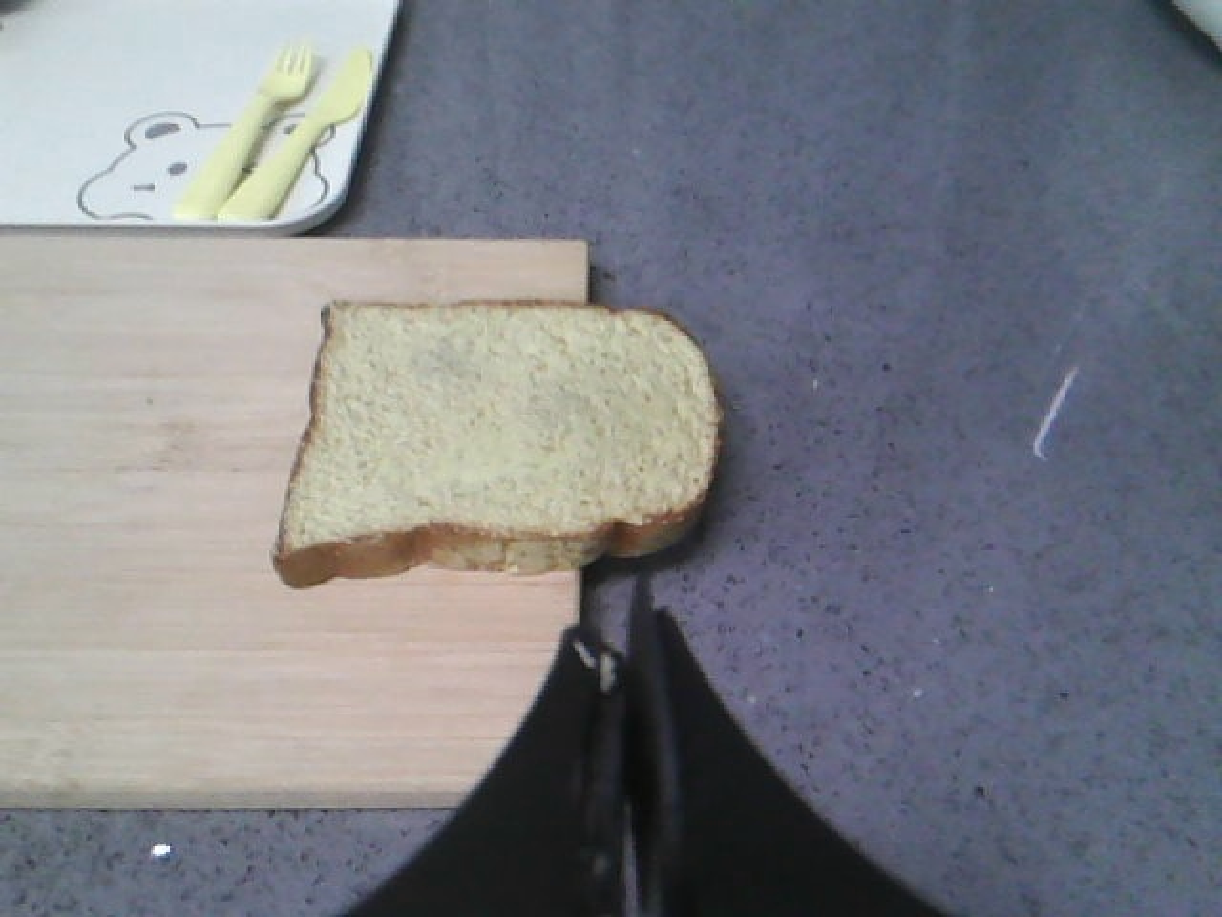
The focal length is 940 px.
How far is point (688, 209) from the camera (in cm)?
45.4
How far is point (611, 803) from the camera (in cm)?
8.3
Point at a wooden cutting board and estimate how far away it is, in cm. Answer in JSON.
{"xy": [172, 679], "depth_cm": 27.6}
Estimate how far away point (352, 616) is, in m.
0.291
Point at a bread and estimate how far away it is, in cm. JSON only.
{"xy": [524, 438], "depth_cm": 31.6}
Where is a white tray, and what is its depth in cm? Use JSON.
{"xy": [121, 90], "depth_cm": 50.7}
